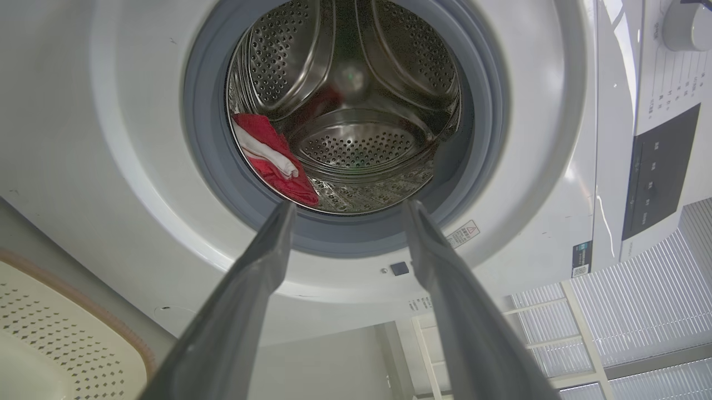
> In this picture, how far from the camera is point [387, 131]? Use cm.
69.7 centimeters.
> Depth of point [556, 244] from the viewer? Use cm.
34.7 centimeters.
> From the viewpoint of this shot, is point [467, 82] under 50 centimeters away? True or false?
True.
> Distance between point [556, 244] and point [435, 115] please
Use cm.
40.7 centimeters.
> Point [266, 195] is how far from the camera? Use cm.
41.2 centimeters.
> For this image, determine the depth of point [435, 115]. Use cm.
66.0 centimeters.
